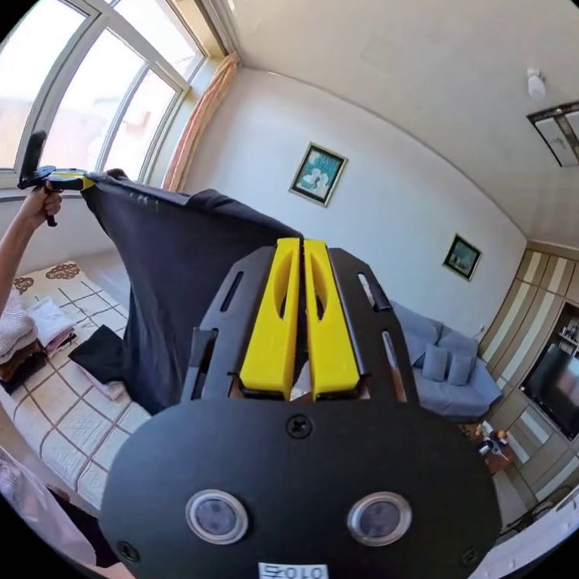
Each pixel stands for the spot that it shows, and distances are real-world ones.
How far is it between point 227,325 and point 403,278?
273.3cm

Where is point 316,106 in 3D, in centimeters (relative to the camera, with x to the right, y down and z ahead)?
(28.7, -209.6, 185.5)

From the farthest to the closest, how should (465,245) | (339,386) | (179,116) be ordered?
1. (465,245)
2. (179,116)
3. (339,386)

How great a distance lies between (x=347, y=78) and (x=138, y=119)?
225.5 cm

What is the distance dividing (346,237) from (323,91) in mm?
1827

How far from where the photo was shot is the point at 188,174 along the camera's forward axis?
215.4 centimetres

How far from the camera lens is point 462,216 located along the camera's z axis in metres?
2.102

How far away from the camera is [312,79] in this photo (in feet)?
5.478

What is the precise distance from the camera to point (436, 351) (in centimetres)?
224.0

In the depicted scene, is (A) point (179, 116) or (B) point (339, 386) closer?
(B) point (339, 386)

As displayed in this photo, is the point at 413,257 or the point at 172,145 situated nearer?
the point at 172,145

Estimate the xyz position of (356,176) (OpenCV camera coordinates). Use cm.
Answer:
(75.8, -126.6, 210.1)

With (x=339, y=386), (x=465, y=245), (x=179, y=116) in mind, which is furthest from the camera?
(x=465, y=245)

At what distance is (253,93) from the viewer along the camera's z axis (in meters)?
1.815

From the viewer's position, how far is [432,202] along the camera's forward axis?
2102 millimetres

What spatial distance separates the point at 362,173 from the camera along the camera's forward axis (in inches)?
82.05

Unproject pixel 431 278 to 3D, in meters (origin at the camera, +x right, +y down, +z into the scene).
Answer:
(1.827, -0.102, 2.370)

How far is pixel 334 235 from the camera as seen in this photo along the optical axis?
7.609ft

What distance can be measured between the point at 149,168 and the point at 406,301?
3483mm

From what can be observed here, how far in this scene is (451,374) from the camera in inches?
82.99

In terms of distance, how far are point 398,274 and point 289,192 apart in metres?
1.635

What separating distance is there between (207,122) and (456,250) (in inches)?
137.67

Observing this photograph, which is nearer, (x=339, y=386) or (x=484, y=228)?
(x=339, y=386)
